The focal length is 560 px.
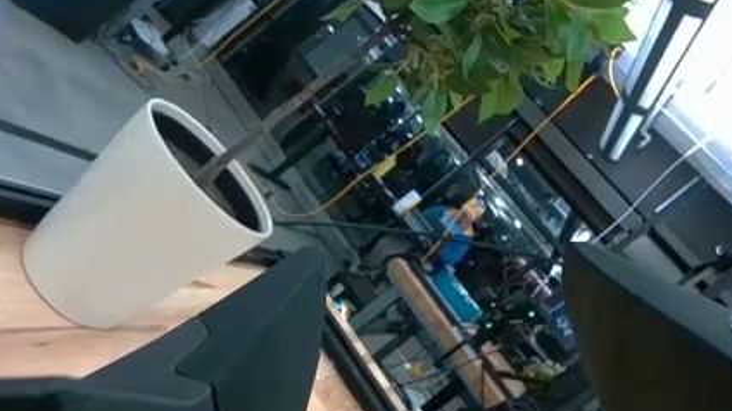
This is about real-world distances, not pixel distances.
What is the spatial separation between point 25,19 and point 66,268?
338.9 cm

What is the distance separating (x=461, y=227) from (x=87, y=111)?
2.795 meters

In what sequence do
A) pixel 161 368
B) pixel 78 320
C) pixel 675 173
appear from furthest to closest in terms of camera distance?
pixel 675 173 > pixel 78 320 > pixel 161 368

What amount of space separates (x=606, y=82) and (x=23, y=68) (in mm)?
4230

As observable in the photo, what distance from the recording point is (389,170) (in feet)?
15.618

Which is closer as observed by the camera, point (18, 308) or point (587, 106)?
point (18, 308)

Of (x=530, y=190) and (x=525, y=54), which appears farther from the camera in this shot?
(x=530, y=190)

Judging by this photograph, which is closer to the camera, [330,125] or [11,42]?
[11,42]

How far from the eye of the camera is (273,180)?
5.132 metres

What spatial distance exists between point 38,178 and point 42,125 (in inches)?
16.84

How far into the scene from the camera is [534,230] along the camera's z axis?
15.175 ft

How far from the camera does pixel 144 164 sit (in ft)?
1.241

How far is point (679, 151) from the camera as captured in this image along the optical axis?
450.7cm

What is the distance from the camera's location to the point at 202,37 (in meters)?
4.712

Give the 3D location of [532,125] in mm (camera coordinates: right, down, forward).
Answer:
(1436, -693, 4726)

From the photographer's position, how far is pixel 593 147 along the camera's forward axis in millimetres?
4626

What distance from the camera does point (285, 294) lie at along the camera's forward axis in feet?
0.274

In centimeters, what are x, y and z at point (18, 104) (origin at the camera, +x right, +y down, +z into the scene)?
(-148.4, -43.4, 241.7)

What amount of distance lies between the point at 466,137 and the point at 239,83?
2117 mm

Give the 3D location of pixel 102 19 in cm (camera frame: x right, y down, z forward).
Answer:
(-164.2, -116.2, 348.5)

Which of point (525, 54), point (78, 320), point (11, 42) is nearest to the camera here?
point (525, 54)

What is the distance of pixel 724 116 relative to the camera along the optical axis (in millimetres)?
3976

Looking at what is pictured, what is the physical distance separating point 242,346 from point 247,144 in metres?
0.374
